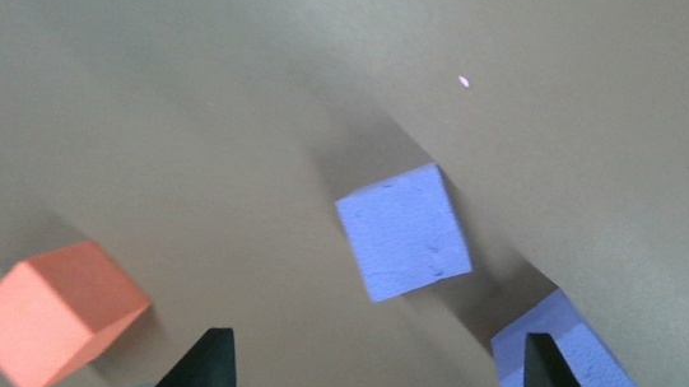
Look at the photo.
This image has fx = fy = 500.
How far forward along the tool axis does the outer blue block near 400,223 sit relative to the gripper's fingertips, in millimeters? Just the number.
108

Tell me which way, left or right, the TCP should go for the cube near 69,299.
left

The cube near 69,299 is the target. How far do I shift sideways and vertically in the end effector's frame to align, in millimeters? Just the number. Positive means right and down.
(-198, 28)

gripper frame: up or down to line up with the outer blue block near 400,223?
up

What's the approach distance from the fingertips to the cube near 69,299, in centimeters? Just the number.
13.1

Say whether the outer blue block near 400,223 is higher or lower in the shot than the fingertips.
higher

